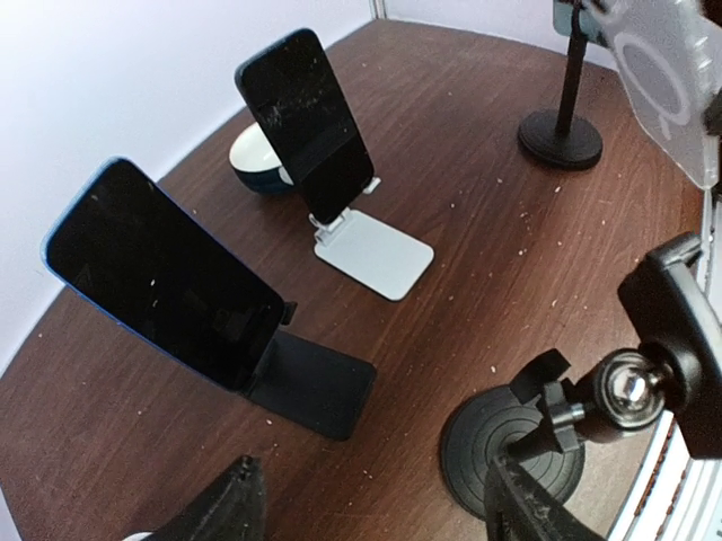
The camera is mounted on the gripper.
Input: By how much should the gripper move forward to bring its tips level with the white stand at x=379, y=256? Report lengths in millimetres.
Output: 281 millimetres more.
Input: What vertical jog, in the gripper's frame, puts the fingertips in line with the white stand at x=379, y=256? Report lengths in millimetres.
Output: Move 42 millimetres down.
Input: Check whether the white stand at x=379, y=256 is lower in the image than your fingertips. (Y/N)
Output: N.
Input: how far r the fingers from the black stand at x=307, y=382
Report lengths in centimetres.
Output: About 22.8 centimetres from the black stand at x=307, y=382.
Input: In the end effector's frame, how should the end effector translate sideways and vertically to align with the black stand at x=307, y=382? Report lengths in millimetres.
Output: Move 57 millimetres left and 120 millimetres down.
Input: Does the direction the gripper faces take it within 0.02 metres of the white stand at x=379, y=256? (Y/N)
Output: N
